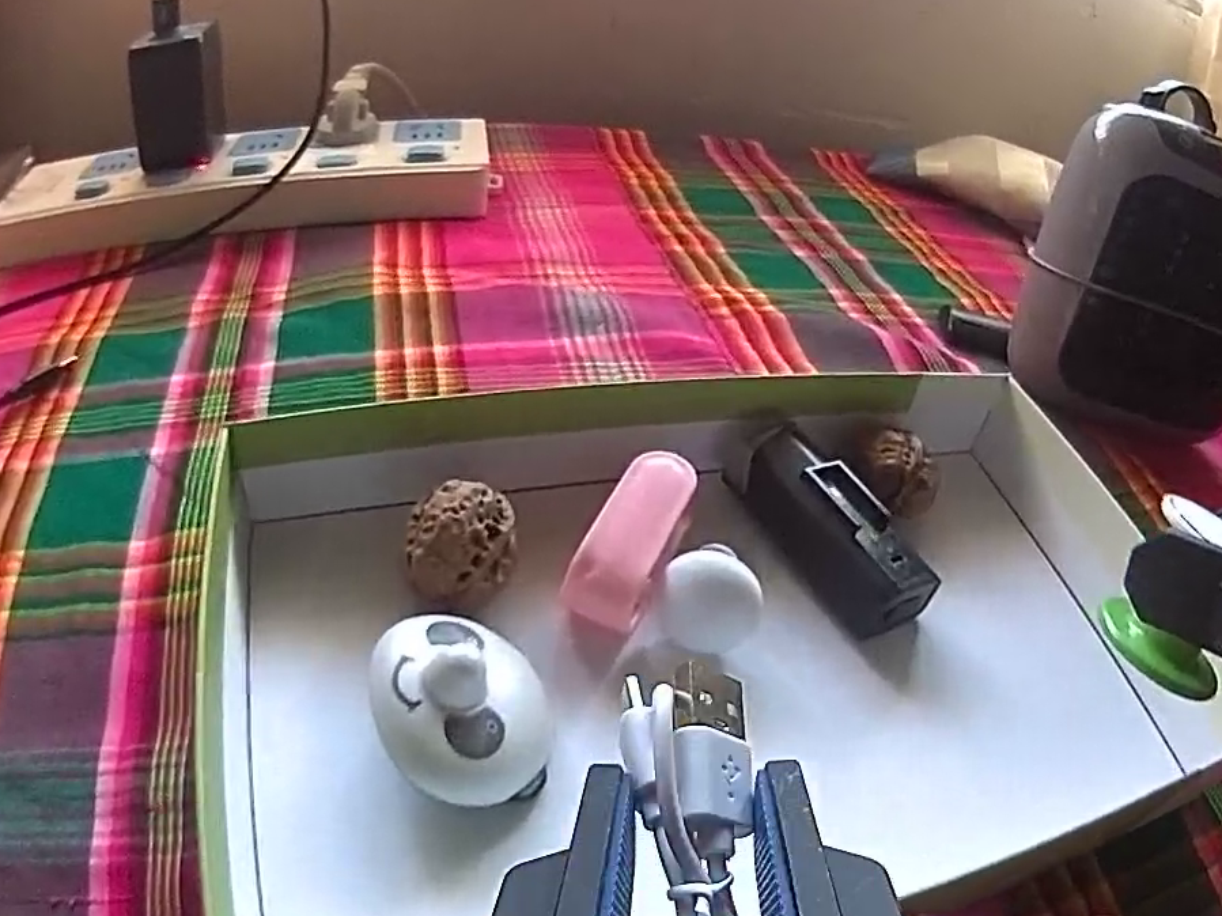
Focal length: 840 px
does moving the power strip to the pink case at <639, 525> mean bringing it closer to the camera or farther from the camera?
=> Closer
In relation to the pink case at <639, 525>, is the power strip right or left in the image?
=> Left
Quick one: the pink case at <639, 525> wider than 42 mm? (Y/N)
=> N
